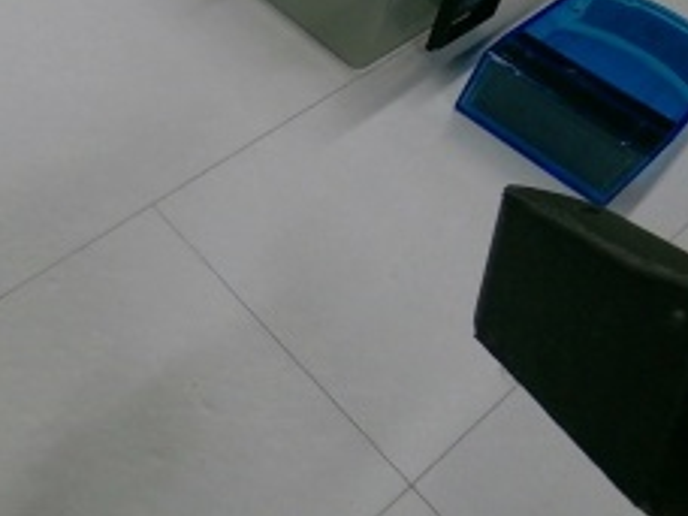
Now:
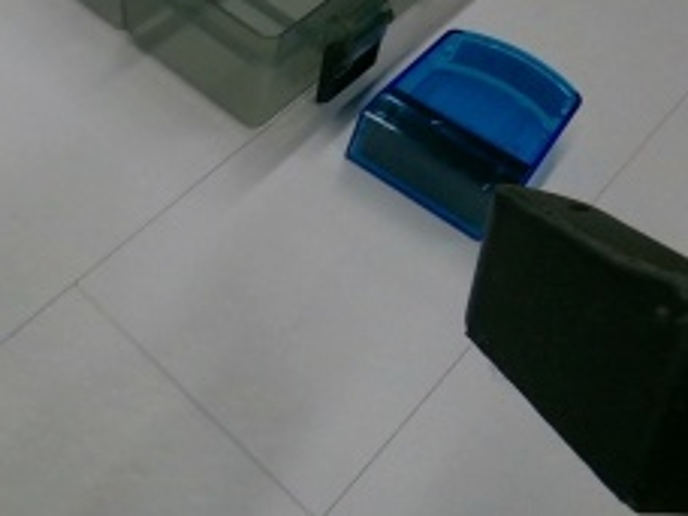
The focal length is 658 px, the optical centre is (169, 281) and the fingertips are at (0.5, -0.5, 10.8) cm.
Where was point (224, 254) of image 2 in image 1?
[318, 191]
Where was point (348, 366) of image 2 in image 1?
[451, 321]
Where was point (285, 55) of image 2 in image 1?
out of view
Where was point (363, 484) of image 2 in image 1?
[463, 449]
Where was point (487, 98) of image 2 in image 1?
[618, 60]
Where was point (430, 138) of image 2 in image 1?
[563, 87]
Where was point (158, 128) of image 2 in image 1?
[252, 60]
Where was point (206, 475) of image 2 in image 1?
[285, 418]
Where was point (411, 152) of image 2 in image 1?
[537, 102]
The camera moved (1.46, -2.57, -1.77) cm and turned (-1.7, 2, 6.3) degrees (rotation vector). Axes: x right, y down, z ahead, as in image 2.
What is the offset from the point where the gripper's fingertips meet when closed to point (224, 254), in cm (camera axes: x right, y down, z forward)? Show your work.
Same point in image 1: (318, 191)
Lens distortion: small
With the camera's turn undone = (318, 191) rotated by (1.7, -2, -6.3) degrees = (283, 157)
Shift in y = 157 - 254 = -97 px
Pixels from centre = 157 - 281 = -124 px
Depth = (focal length × move down - pixels from centre × move ahead) / shift = (658 × (-2.57) - (-124) × (-1.77)) / (-97) = (-1691.06 - 219.48) / (-97) = -1910.54 / (-97) = 19.7 cm
Right of the camera = (x - centre x) × depth / focal length = (224 - 169) × 19.7 / 658 = 1.6 cm
Down from the camera = (y - centre y) × depth / focal length = (254 - 281) × 19.7 / 658 = -0.8 cm
Offset = (right, down, depth) - fingertips = (1.6, -0.8, 19.7) - (0.5, -0.5, 10.8) = (1.1, -0.3, 8.9) cm
If I closed now, would that point be between the fingertips? no
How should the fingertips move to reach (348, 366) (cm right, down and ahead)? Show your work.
Same point in image 1: (451, 321)
Lens distortion: small
With the camera's turn undone = (451, 321) rotated by (1.7, -2, -6.3) degrees = (426, 272)
Shift in y = 272 - 366 = -94 px
Pixels from centre = 272 - 281 = -9 px
Depth = (focal length × move down - pixels from centre × move ahead) / shift = (658 × (-2.57) - (-9) × (-1.77)) / (-94) = (-1691.06 - 15.93) / (-94) = -1706.99 / (-94) = 18.2 cm
Right of the camera = (x - centre x) × depth / focal length = (348 - 169) × 18.2 / 658 = 5.0 cm
Down from the camera = (y - centre y) × depth / focal length = (366 - 281) × 18.2 / 658 = 2.4 cm
Offset = (right, down, depth) - fingertips = (5.0, 2.4, 18.2) - (0.5, -0.5, 10.8) = (4.5, 2.9, 7.4) cm
If I closed now, would that point be between the fingertips? no
